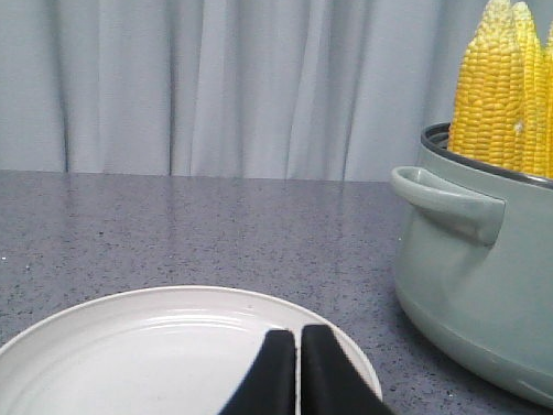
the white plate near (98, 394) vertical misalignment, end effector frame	down 0.116 metres
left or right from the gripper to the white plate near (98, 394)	left
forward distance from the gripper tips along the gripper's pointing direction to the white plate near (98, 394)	0.136 metres
